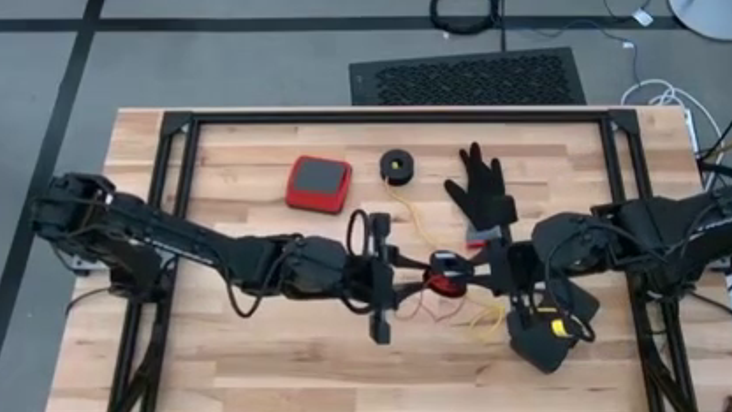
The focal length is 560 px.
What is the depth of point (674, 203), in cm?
66.5
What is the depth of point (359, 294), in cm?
74.1
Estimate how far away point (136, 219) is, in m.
0.672
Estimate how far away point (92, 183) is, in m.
0.703
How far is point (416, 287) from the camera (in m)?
0.800
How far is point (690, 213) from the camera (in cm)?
65.9
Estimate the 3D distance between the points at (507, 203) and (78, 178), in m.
0.549
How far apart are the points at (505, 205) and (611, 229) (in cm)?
14.0
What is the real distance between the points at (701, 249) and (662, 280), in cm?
8.2
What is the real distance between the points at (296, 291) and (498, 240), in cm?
27.8
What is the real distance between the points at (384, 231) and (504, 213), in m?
0.163
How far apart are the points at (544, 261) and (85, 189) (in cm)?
57.8
